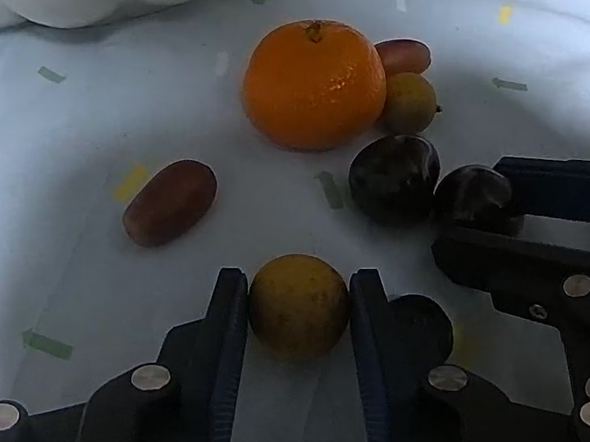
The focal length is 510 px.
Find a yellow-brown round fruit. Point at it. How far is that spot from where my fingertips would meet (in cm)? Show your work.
Where the fingertips would meet: at (296, 286), depth ≈ 13.1 cm
Yellow-brown round fruit: at (296, 292), depth ≈ 11.4 cm
Forward = object depth - fingertip depth = 11.4 - 13.1 = -1.7 cm
Right of the fingertips ≈ 0.0 cm
Down from the fingertips ≈ -0.3 cm
Distance = sqrt(forward^2 + right^2 + down^2) = sqrt((-1.7)^2 + 0.0^2 + (-0.3)^2) = 1.7 cm
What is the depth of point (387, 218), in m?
0.145
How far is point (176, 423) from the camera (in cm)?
7.1
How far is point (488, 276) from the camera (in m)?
0.124
